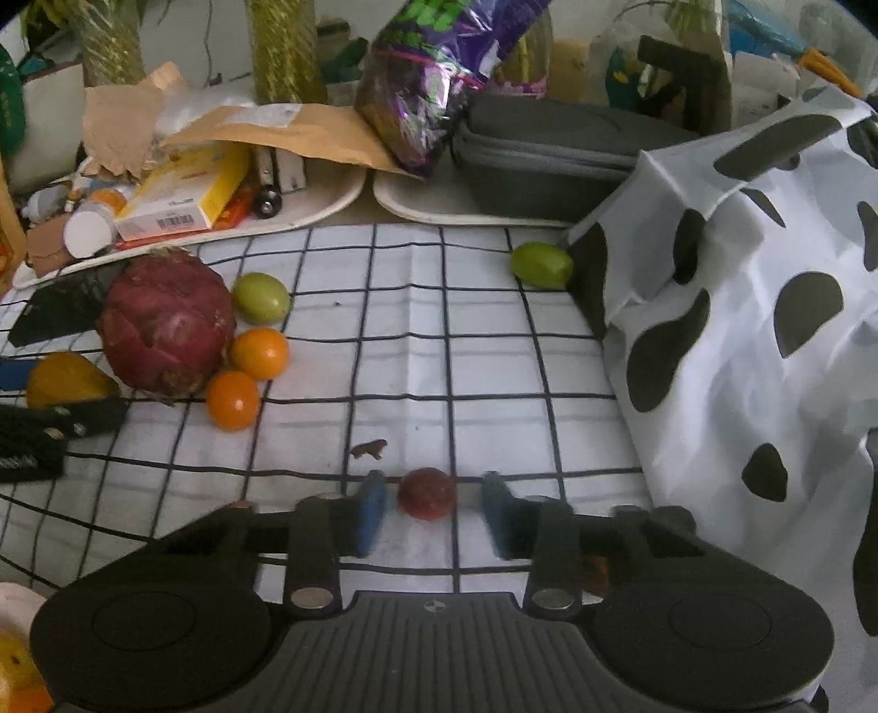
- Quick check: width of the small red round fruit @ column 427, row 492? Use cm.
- approx. 2.4 cm
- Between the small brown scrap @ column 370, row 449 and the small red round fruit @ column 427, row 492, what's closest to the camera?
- the small red round fruit
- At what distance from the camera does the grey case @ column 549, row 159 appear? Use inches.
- approx. 8.5 in
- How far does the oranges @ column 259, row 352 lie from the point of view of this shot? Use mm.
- approx. 188 mm
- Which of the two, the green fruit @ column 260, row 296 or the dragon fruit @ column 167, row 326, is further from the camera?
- the green fruit
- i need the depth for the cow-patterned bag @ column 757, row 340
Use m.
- approx. 0.144 m
